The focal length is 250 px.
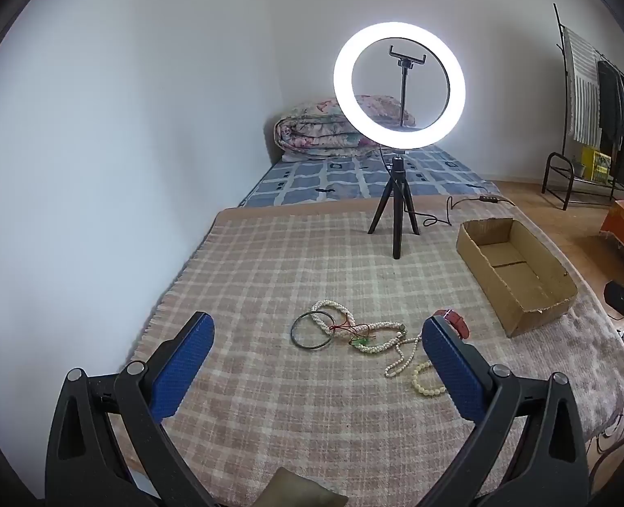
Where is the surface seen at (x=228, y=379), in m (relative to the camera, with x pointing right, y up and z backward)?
(-0.120, -0.184, -0.316)

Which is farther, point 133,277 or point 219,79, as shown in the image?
point 219,79

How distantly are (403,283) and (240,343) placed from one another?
30.0 cm

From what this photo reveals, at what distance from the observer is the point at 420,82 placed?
1.326 meters

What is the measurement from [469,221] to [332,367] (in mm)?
401

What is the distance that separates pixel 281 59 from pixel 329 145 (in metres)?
0.802

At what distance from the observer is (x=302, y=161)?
4.187 feet

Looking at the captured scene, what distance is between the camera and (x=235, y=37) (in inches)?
28.26

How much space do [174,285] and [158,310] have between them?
0.252 feet

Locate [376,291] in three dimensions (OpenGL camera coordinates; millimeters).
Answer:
(113, -67, -429)

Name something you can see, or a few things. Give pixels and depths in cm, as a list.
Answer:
- bed blanket [274, 273]: 50.6 cm

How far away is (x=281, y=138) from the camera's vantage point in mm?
1192

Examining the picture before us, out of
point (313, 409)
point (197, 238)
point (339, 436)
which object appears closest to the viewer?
point (339, 436)

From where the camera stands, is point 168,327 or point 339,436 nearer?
point 339,436

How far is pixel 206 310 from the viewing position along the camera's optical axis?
0.431 meters

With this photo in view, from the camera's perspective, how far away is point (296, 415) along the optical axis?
0.270m

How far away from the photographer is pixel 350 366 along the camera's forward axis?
319 mm

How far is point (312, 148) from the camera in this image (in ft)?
4.033
